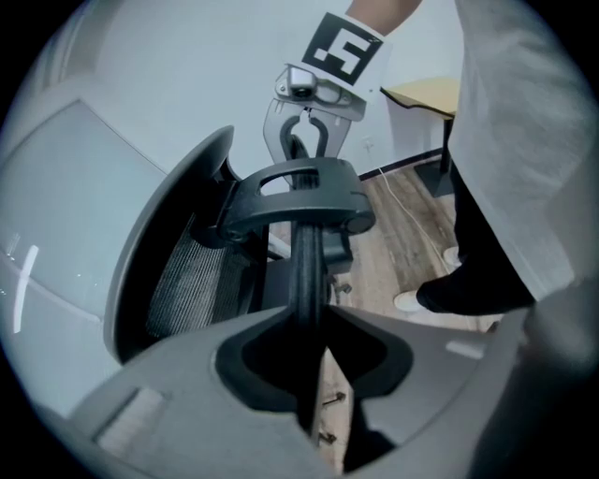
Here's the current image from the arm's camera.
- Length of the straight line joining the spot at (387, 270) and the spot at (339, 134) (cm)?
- Just about 102.7 centimeters.
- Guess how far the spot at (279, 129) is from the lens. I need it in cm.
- Somewhere near 14.3 centimeters.
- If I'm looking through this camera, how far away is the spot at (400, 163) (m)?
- Its depth is about 1.155 meters.
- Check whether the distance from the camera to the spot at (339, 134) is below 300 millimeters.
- yes
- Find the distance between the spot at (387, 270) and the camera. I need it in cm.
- I'd estimate 91.8 centimeters.
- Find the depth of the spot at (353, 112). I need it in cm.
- Depth: 12.4 centimeters.
